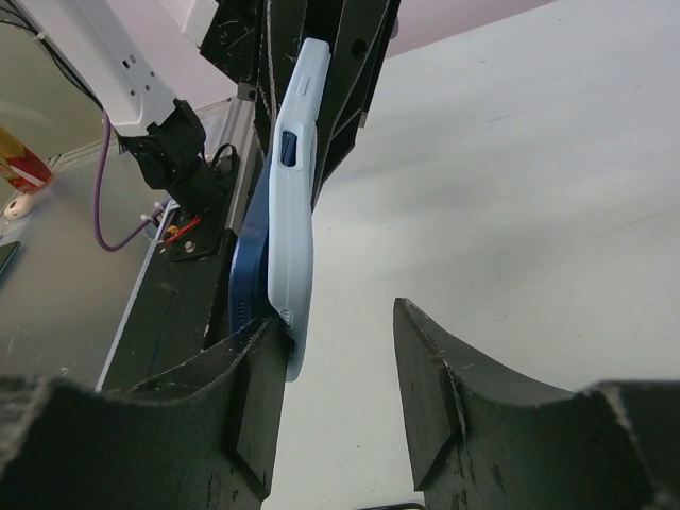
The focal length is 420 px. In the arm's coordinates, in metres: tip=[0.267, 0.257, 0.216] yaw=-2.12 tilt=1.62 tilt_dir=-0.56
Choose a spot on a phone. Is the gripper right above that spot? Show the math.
Phone: at (248, 278)
Spot straight below the gripper: (341, 304)
Gap right in the image ≈ -0.014 m
Gap up in the image ≈ -0.016 m (as if seen from straight overhead; perspective puts the point's pixel above the landing spot)
Image right, in the arm's axes = (cos(yaw), sin(yaw)) = (cos(-2.12), sin(-2.12)) = (-0.522, -0.853)
Image up, in the arm's axes = (-sin(yaw), cos(yaw)) = (0.853, -0.522)
Move = gap right * image right + gap up * image up = -0.014 * (-0.522, -0.853) + (-0.016) * (0.853, -0.522) = (-0.006, 0.020) m
Goal = tip + move = (0.267, 0.257) + (-0.006, 0.020) = (0.261, 0.277) m
Length of the move = sqrt((-0.006)^2 + 0.020^2) = 0.021 m
Lined up (within 0.02 m)? 0.021 >= 0.02, so no
